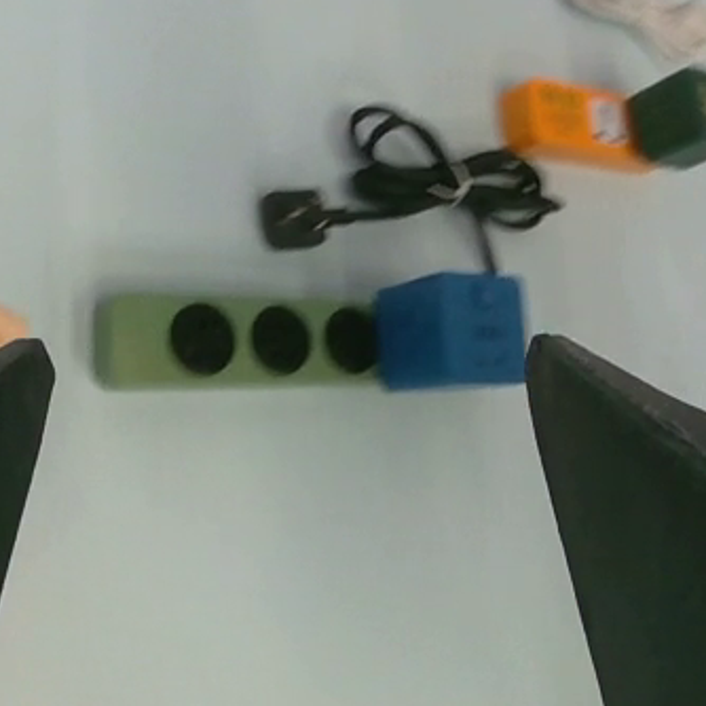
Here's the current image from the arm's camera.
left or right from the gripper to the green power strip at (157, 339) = left
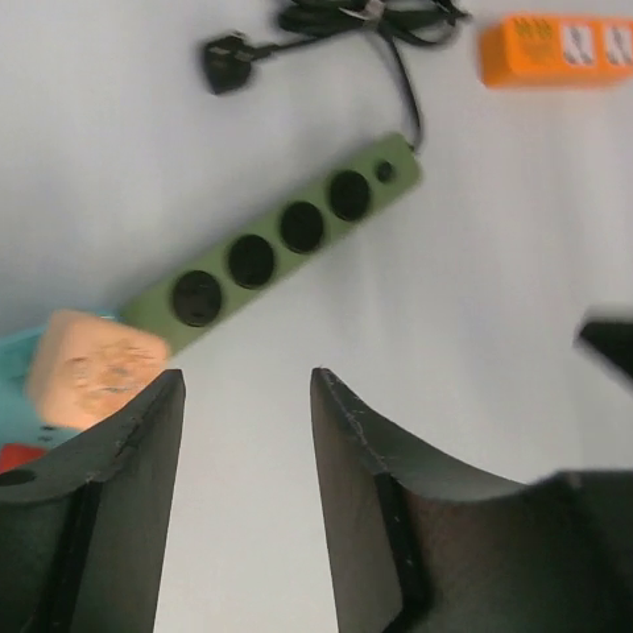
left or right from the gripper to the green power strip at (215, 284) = left
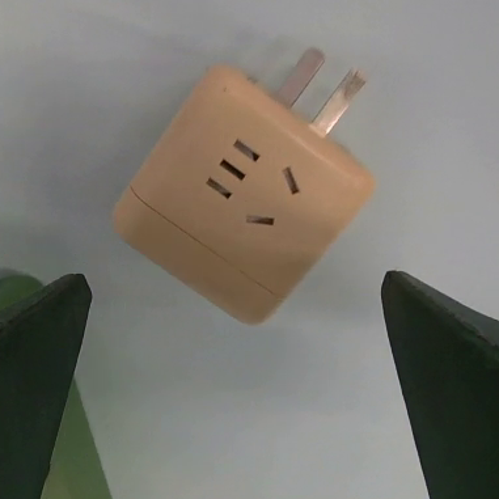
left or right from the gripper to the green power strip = left
